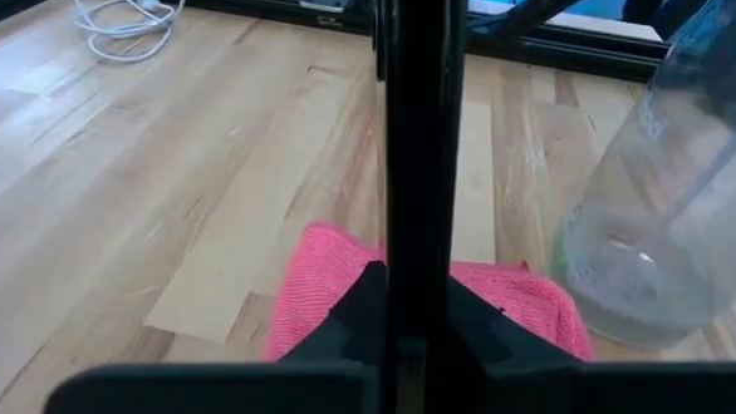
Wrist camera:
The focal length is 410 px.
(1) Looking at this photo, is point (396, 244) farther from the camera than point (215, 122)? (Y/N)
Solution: N.
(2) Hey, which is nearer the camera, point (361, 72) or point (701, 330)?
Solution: Point (701, 330).
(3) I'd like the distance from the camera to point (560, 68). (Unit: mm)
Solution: 460 millimeters.
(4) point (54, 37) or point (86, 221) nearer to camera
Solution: Point (86, 221).
